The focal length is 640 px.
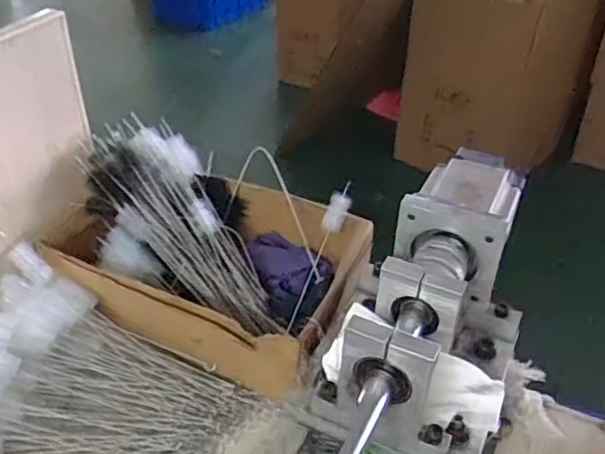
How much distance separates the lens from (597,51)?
2258 mm

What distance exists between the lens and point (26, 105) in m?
0.58

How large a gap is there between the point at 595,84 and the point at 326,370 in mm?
2209

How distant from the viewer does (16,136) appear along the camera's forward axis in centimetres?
57.6

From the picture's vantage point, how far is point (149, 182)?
64.5 centimetres

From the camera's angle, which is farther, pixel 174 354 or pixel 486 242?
pixel 174 354

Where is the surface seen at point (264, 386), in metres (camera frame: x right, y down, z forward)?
(-0.034, 0.141, 0.563)

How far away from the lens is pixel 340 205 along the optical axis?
0.66 meters

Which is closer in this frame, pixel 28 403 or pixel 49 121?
pixel 28 403

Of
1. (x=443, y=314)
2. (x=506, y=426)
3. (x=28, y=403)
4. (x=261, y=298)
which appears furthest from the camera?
(x=261, y=298)

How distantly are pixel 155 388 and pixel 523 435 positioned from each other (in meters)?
0.32

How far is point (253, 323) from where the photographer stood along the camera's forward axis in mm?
594

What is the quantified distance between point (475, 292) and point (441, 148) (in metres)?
2.06

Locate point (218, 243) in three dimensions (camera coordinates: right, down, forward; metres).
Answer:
(-0.085, 0.017, 0.641)

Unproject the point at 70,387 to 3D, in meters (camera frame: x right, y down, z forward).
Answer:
(-0.192, 0.133, 0.527)

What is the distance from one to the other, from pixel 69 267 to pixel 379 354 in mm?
316

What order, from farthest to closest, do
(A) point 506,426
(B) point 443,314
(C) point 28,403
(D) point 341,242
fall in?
(D) point 341,242
(A) point 506,426
(C) point 28,403
(B) point 443,314

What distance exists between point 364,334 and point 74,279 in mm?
302

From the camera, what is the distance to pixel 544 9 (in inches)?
94.95

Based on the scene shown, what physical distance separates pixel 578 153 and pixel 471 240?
2255 mm

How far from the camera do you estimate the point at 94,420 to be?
518 millimetres

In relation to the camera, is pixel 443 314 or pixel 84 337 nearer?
pixel 443 314

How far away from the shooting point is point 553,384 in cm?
245.5
